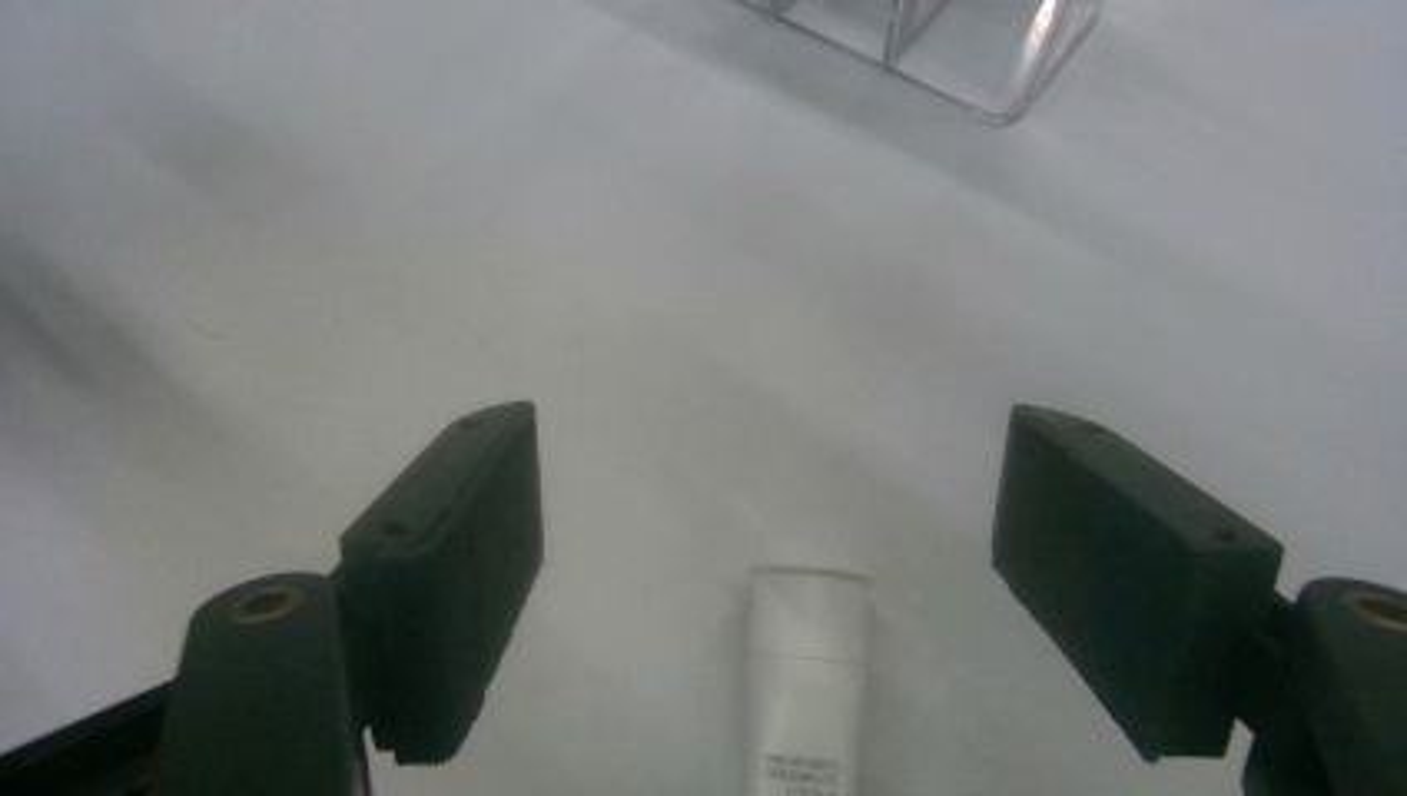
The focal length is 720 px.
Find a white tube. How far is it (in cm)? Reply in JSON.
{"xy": [808, 601], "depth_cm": 14.0}
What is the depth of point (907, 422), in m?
0.179
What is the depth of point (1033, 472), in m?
0.090
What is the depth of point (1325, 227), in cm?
18.8
